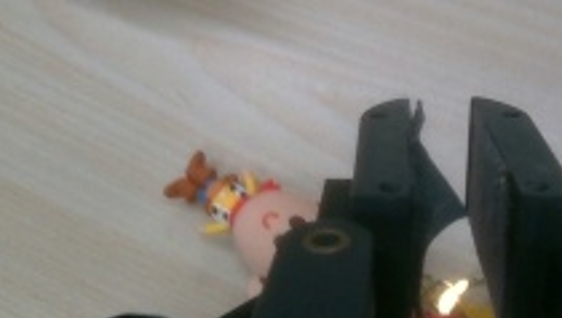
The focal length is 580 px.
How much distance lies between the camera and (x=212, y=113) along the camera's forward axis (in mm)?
190

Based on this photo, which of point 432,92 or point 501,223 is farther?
point 432,92

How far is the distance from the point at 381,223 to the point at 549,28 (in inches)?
4.83

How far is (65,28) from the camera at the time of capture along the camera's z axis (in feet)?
0.699

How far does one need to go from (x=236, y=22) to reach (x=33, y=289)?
102 mm

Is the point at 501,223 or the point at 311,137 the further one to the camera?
the point at 311,137

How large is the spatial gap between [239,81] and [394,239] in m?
0.123

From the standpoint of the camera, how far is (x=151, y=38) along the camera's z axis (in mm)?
203

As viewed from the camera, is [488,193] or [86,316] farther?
[86,316]

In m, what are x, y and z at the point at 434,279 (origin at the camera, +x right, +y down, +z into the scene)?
(0.042, 0.033, 0.157)

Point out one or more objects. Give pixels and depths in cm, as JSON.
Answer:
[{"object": "doll keychain", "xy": [239, 204], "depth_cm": 16.4}]

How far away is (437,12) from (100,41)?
11.4 cm

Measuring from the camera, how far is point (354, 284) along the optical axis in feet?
0.211

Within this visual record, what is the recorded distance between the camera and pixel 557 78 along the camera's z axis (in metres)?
0.161

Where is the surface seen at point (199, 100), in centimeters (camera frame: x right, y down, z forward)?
(-2.5, -1.9, 19.3)

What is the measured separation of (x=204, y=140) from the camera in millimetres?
189

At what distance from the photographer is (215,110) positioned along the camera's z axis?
190 millimetres

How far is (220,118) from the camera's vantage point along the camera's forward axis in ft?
0.619
